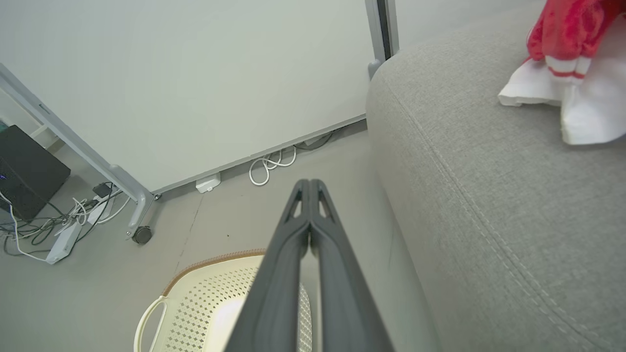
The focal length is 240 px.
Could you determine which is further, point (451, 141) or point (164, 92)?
point (164, 92)

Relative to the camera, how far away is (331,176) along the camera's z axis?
0.760 m

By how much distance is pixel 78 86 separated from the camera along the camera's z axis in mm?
644

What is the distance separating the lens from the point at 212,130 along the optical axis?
0.783 meters

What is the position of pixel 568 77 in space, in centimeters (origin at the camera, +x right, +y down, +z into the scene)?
(18.3, -6.9, 15.7)

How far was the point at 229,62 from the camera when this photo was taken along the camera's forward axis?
0.651 metres

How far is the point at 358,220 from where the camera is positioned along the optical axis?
61.2cm

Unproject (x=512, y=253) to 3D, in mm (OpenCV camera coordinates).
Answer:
(141, 55, 161)

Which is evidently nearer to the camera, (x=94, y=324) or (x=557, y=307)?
(x=557, y=307)

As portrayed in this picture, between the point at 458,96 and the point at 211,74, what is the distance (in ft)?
2.066

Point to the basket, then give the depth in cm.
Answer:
(205,298), 52.9 cm

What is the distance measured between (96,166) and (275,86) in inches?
32.29

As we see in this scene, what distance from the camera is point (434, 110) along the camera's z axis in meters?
0.276

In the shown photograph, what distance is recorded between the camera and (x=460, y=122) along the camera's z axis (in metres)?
0.243

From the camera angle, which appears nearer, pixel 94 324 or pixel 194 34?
pixel 194 34

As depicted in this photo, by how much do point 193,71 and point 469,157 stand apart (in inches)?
27.51

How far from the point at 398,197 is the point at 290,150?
0.640m

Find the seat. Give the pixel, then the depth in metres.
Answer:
[489, 195], 0.188 metres

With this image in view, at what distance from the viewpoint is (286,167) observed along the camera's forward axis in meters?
0.867
